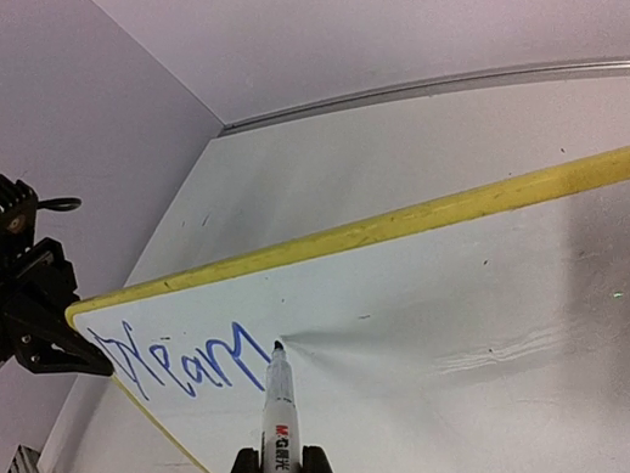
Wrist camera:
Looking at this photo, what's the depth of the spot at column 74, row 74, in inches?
Relative to the camera, the spot at column 74, row 74 sits at a depth of 24.1 in.
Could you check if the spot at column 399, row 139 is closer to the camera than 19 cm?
nope
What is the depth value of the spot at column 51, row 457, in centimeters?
The estimated depth of the spot at column 51, row 457 from the camera is 52.3 cm.
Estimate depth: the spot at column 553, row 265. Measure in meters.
In this image, the depth of the spot at column 553, row 265 is roughly 0.094 m.
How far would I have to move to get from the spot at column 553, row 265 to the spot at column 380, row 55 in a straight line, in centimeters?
The vector from the spot at column 553, row 265 to the spot at column 380, row 55 has a length of 49.4 cm.
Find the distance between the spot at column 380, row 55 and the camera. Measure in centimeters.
The distance from the camera to the spot at column 380, row 55 is 52.0 cm.
